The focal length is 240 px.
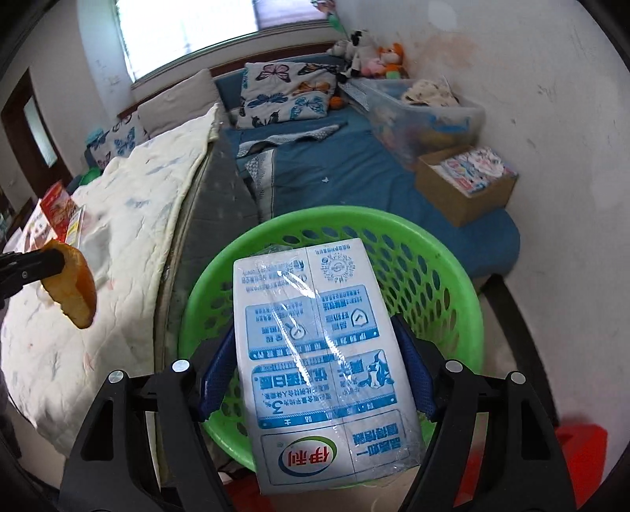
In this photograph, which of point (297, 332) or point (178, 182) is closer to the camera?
point (297, 332)

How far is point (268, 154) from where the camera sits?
956mm

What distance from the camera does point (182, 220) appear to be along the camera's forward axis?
260 millimetres

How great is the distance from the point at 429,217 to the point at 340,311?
0.603 meters

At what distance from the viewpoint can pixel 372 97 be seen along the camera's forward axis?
2.537 feet

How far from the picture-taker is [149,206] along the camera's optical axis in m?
0.285

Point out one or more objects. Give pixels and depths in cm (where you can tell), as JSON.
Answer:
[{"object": "blue-and-white milk carton", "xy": [319, 355], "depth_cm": 8.7}, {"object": "peel", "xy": [77, 288]}]

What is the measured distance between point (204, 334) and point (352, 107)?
4.795ft

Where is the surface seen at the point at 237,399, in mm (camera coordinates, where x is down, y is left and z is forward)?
(147, 80, 204)

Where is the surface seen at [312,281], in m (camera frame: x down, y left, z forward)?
(0.012, 0.002, 0.104)

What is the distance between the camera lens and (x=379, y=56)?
0.944 m

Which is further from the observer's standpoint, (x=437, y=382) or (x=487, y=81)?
(x=487, y=81)

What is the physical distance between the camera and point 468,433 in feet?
0.137

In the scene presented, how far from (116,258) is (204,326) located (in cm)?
15.5

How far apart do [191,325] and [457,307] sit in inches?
9.61

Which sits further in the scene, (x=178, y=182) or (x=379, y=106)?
(x=379, y=106)

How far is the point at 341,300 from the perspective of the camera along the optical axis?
99mm

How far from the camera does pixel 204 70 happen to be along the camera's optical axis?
1.098m
